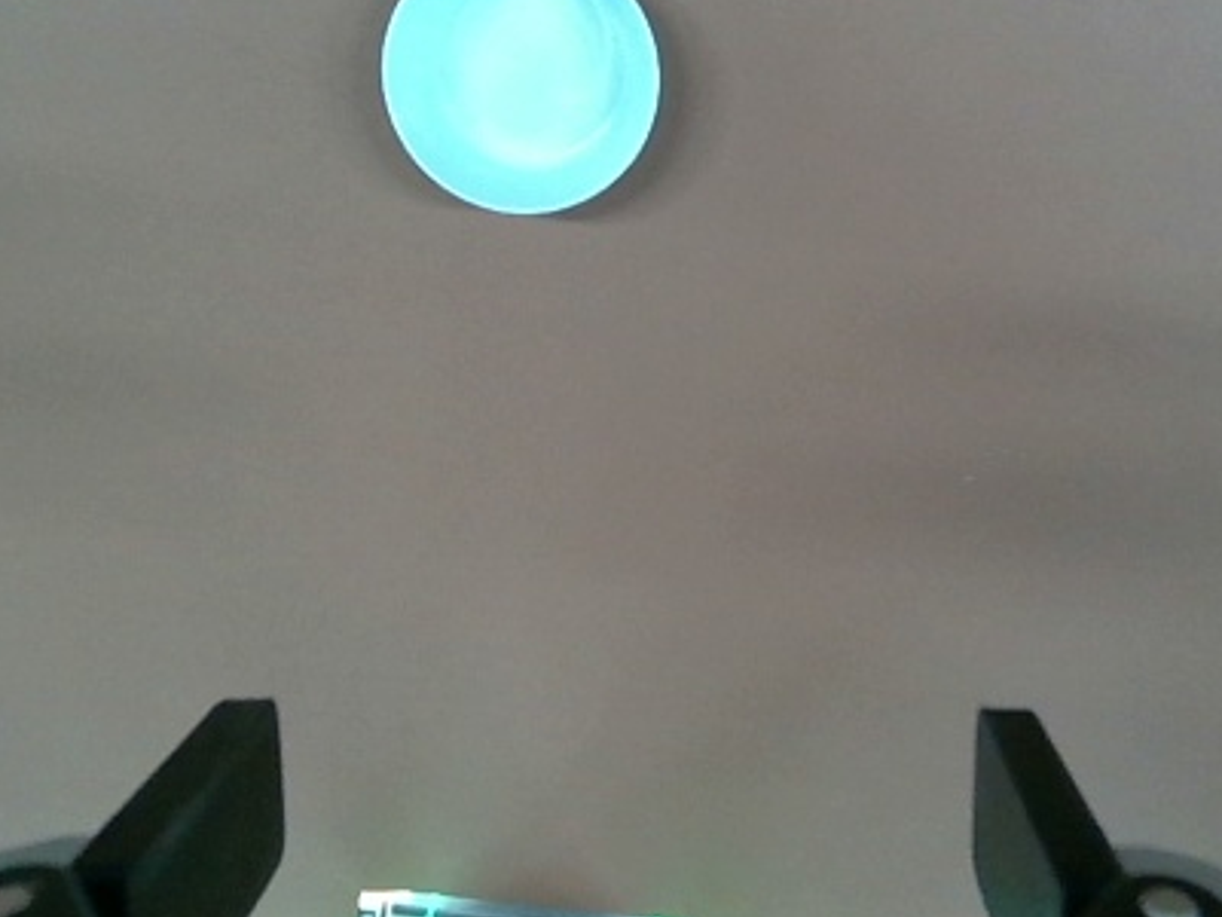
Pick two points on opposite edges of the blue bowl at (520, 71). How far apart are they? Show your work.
Real size ≈ 12.0 cm
Edges: (383, 73), (658, 73)
Size in pixels = 658 - 383 = 275 px
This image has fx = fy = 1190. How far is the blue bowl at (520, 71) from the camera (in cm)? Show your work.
Depth = focal length · real size / size in pixels = 1190 · 12.0 / 275 = 51.9 cm
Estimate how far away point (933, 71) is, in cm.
55.9
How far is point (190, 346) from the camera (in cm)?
58.1
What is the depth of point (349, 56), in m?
0.548
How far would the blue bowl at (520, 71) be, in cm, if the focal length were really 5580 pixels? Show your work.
Depth = focal length · real size / size in pixels = 5580 · 12.0 / 275 = 243.5 cm
